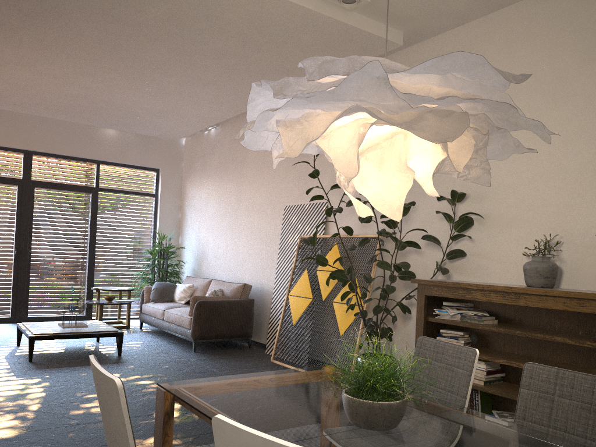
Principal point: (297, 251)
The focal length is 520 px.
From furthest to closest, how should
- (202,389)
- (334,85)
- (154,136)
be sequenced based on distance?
1. (154,136)
2. (202,389)
3. (334,85)

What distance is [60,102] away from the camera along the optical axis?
7.56 m

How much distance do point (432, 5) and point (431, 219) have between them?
74.9 inches

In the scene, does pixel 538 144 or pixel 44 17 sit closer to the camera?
pixel 538 144

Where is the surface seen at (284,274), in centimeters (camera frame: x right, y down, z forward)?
(-17, 30, 687)

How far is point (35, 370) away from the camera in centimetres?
540

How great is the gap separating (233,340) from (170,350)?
123 centimetres

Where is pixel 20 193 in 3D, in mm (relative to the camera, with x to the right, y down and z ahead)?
(-4649, -978, 8639)

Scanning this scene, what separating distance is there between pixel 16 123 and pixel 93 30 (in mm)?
4395

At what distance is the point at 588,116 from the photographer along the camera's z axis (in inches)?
151

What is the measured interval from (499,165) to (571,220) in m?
0.80

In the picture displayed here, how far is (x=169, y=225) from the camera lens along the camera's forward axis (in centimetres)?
1003

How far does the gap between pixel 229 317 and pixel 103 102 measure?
11.8 ft

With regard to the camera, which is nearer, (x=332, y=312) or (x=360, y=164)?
(x=360, y=164)

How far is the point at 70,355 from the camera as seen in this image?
20.5ft

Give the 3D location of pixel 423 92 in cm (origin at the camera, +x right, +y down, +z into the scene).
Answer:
(38, -48, 156)

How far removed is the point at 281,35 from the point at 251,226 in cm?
344

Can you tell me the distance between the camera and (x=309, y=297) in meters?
6.17

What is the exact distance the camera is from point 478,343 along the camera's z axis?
4.46m

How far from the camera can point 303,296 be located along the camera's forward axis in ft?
20.6

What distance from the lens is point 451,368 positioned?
2519mm

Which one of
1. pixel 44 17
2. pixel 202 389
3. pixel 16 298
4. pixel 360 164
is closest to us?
pixel 360 164

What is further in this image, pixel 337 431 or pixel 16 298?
pixel 16 298
